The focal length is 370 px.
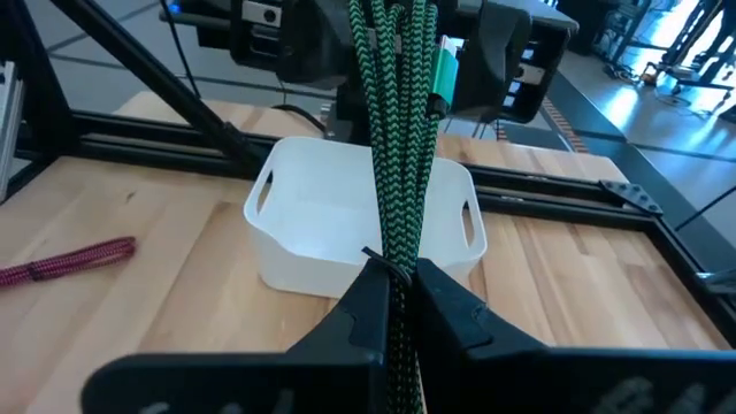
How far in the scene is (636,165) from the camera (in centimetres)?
247.6

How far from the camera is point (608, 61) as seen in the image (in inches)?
162.04

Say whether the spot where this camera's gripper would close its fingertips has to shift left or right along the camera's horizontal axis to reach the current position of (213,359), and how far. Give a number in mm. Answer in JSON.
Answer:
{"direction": "left", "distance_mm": 25}

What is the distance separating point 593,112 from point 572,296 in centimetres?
328.1

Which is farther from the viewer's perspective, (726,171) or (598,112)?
(598,112)

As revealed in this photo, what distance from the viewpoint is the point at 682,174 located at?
97.04 inches

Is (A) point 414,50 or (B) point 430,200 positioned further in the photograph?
(B) point 430,200

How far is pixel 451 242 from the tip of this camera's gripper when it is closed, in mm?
277

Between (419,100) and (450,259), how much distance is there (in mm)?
284

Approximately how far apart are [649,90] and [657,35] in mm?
879

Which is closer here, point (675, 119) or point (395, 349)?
point (395, 349)

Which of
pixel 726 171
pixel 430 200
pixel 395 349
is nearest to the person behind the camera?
pixel 395 349

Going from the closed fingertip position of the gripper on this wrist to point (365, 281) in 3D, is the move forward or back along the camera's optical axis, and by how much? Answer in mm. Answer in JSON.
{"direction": "back", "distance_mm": 21}

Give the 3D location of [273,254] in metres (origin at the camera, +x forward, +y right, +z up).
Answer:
(0.300, -0.075, -0.036)

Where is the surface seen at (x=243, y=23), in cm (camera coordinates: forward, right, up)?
(19.6, -6.5, 9.8)

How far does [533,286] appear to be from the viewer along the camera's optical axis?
38.0cm

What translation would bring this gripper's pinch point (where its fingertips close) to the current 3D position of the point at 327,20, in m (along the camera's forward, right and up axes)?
(0.043, -0.027, 0.096)

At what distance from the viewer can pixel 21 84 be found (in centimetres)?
37.1

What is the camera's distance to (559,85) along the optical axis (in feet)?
11.254

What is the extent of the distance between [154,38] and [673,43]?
4.866 meters

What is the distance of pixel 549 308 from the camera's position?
0.361 m

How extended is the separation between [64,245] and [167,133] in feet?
0.593

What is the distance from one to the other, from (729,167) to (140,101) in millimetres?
3582

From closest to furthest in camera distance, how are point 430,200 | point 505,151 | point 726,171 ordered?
point 430,200 → point 505,151 → point 726,171

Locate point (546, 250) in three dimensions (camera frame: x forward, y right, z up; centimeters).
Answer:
(42.5, 20.6, -4.6)

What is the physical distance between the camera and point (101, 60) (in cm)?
242.6

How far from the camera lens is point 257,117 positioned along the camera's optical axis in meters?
0.552
